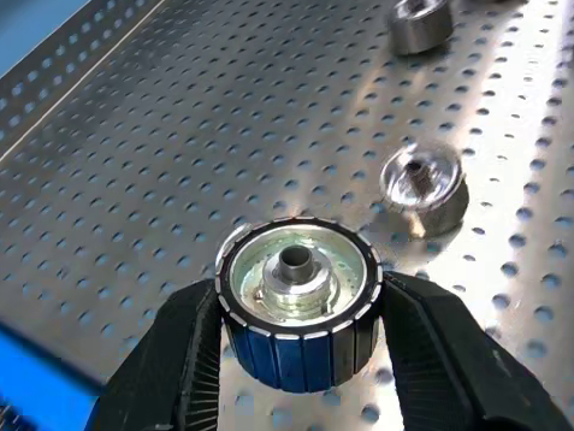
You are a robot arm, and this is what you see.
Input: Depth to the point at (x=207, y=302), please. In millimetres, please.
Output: 95 millimetres
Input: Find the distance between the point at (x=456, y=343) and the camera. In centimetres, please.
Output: 7 centimetres
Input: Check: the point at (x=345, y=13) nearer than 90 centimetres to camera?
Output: Yep
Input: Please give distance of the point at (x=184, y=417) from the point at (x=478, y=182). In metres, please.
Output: 0.19 metres
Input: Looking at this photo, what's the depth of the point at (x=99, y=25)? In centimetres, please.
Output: 40 centimetres
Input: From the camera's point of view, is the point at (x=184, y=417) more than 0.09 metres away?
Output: Nope
